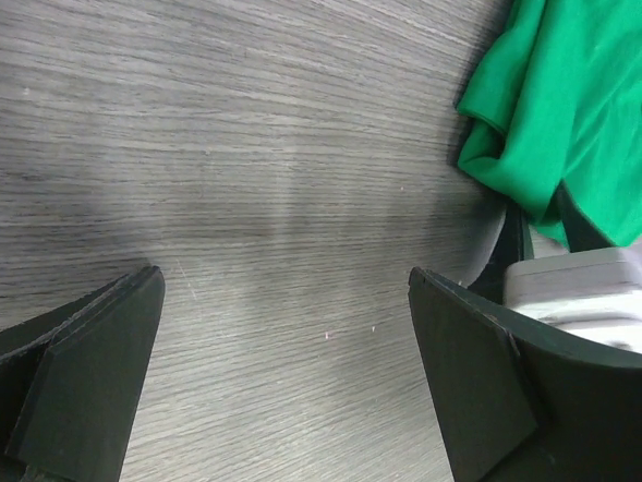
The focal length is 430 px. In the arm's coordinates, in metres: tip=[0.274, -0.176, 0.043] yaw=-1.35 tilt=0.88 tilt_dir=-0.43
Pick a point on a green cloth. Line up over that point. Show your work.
Green cloth: pixel (553, 95)
Where the gripper would land: (239, 254)
Error right in the image ≈ 0.177 m
Error up in the image ≈ 0.068 m
Image right, in the arm's axes = (cos(yaw), sin(yaw)) = (cos(-1.35), sin(-1.35)) = (0.219, -0.976)
Image up, in the arm's axes = (-sin(yaw), cos(yaw)) = (0.976, 0.219)
Move = error right × image right + error up × image up = 0.177 × (0.219, -0.976) + 0.068 × (0.976, 0.219) = (0.105, -0.158) m
New position = tip + move = (0.274, -0.176) + (0.105, -0.158) = (0.379, -0.334) m
Length of the move = √(0.105² + (-0.158)²) = 0.190 m
Lined up already (within 0.02 m)? 0.190 ≥ 0.02, so no
